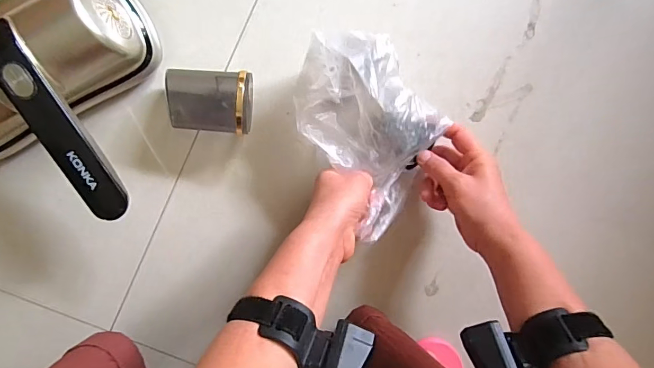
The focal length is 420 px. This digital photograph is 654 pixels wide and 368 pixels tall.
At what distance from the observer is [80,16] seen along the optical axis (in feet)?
1.134

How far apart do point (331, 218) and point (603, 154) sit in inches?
15.22

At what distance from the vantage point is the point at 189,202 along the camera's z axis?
48.0 centimetres

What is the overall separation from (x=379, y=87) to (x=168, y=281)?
320mm

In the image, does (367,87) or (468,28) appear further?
(468,28)

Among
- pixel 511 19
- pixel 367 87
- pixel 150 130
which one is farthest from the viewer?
pixel 511 19

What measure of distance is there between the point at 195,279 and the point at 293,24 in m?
0.310

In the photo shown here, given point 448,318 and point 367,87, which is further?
point 448,318

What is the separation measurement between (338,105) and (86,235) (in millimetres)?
315

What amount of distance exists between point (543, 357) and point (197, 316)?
1.140 ft

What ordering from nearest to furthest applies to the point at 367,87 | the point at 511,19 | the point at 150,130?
1. the point at 367,87
2. the point at 150,130
3. the point at 511,19

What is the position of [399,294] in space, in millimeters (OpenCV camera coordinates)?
(86, 134, 524)

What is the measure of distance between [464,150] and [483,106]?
0.326ft

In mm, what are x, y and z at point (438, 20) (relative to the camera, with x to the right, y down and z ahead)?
(125, -187, 492)

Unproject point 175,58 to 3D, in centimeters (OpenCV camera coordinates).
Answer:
(-16.8, -13.8, 45.6)

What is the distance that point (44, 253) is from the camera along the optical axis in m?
0.461

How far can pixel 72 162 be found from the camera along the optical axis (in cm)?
35.3

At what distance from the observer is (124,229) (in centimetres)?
46.9

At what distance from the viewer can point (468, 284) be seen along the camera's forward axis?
53.5cm

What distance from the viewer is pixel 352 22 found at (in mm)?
478

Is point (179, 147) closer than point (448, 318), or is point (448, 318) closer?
point (179, 147)

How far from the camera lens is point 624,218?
567mm

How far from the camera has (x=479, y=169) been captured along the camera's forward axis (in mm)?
427
